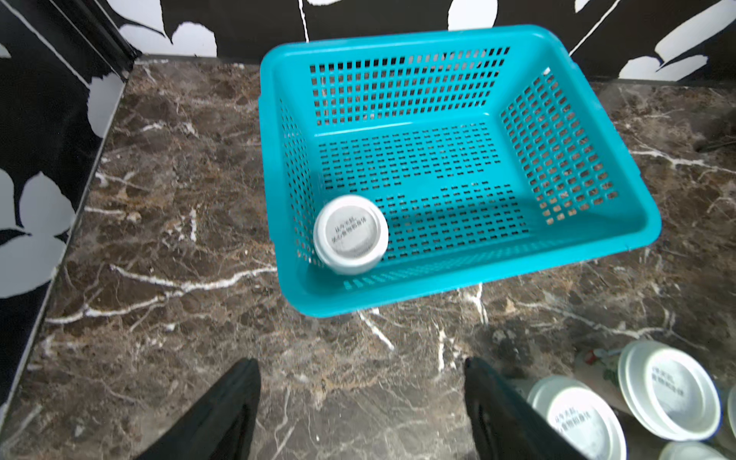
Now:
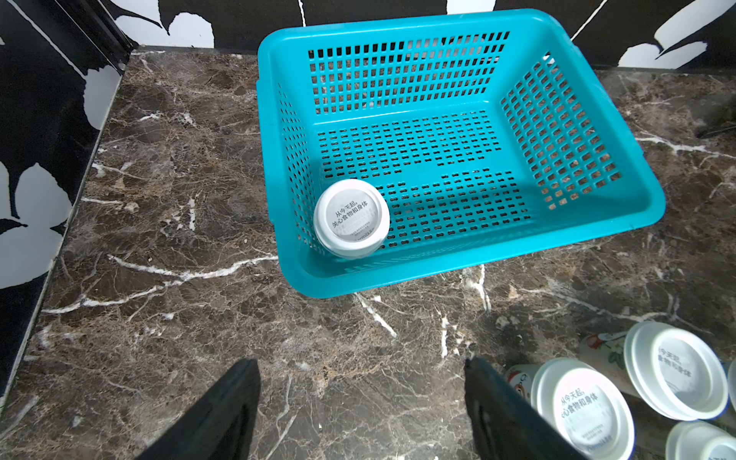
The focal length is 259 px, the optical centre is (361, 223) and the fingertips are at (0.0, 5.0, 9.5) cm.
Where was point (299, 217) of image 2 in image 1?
[299, 233]
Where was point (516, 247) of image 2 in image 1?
[513, 267]
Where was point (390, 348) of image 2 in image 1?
[388, 361]
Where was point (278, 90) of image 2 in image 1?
[279, 106]
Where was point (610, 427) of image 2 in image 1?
[602, 446]
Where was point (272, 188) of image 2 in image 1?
[271, 206]
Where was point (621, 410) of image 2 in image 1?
[614, 429]
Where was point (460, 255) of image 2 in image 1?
[459, 274]
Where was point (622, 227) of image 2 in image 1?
[618, 247]
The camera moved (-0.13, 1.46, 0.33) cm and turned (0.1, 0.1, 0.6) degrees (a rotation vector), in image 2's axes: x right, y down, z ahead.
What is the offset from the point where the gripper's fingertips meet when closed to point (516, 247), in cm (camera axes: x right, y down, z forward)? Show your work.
Match in image 1: (513, 267)
Lens distortion: small, but non-square pixels can throw off triangulation
Estimated depth ≈ 20.9 cm
Right of the camera = (x - centre x) × depth / focal length = (516 - 361) × 20.9 / 259 = 12.5 cm
Down from the camera = (y - centre y) × depth / focal length = (247 - 223) × 20.9 / 259 = 1.9 cm
Offset = (right, down, depth) - fingertips = (12.5, 1.9, 20.9) - (0.0, 5.0, 9.5) = (12.5, -3.1, 11.4) cm
Is that point where the fingertips would close? no
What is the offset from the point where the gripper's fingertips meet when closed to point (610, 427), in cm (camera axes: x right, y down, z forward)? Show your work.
Match in image 1: (602, 446)
Lens distortion: small, but non-square pixels can throw off triangulation
Estimated depth ≈ 20.1 cm
Right of the camera ≈ 19.4 cm
Down from the camera ≈ 14.9 cm
Offset = (right, down, depth) - fingertips = (19.4, 14.9, 20.1) - (0.0, 5.0, 9.5) = (19.4, 9.9, 10.6) cm
Is that point where the fingertips would close? no
